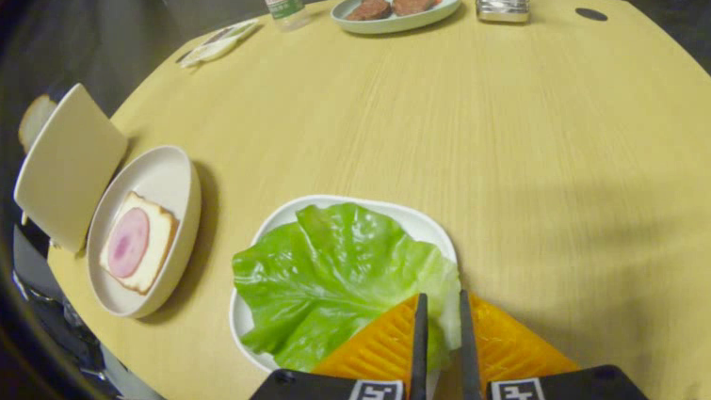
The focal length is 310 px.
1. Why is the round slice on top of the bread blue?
The round slice on the bread is actually pink, not blue.
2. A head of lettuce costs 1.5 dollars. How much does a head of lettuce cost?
1.5 dollars
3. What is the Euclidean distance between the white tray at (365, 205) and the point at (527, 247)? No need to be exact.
Straight line: 108 mm.
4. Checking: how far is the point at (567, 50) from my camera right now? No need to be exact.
263 mm from the camera.
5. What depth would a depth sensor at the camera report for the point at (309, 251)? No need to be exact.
That's 182 mm.
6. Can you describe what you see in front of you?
I see a light wooden table with a large green lettuce leaf on a white plate just ahead of my gripper. To the left is an oval dish holding a slice of bread topped with a round pink slice. Another dish with brown patties sits at the far side of the table, near a few other items.
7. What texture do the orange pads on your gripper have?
They have a ridged texture.
